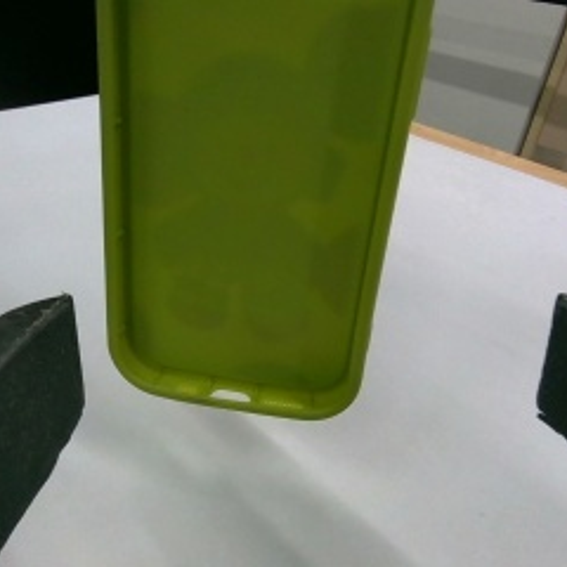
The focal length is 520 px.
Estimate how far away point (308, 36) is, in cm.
11.8
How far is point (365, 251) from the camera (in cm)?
13.3
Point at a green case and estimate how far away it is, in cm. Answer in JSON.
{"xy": [258, 88], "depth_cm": 12.4}
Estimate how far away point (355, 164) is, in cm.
12.6
